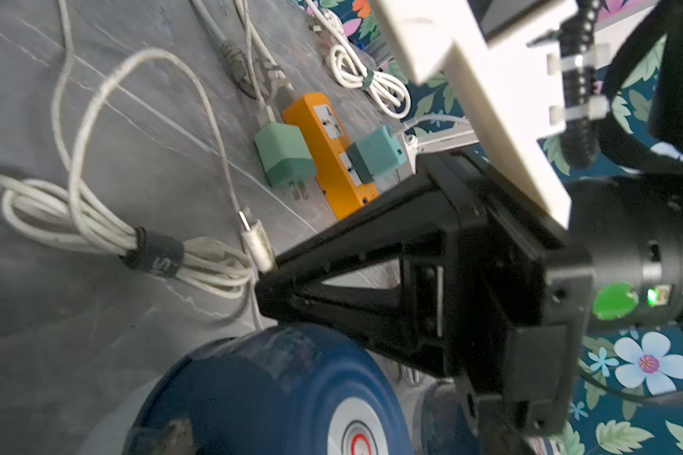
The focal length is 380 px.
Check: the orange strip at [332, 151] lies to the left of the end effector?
yes
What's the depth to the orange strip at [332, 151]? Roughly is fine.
Maybe 37 centimeters.
